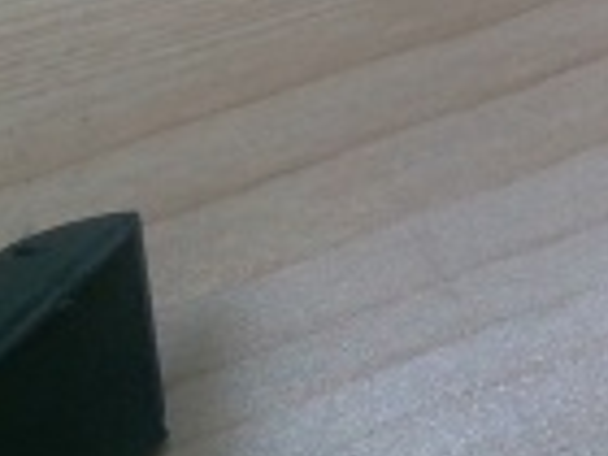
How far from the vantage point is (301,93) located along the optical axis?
0.391 ft

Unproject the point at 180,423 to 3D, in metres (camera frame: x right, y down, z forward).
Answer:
(-0.012, 0.021, 0.105)

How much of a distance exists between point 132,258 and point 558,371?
0.148 feet

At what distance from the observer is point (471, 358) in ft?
0.333

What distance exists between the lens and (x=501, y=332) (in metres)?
0.102

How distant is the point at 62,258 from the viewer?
0.084 m

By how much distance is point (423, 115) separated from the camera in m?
0.115

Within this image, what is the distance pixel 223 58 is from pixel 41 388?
0.058 metres

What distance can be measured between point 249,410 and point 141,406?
0.045ft

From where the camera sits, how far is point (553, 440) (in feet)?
0.315

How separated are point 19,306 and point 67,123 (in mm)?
51

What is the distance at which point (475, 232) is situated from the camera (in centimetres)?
10.7

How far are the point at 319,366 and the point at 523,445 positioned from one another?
0.024 meters

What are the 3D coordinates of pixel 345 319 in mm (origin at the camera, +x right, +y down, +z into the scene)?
(5, 10, 106)

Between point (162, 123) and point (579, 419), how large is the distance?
61 mm

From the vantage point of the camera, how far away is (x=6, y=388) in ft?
0.240

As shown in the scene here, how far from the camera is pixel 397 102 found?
11.6cm

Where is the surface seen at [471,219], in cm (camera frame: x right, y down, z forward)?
(1.9, -0.1, 10.8)
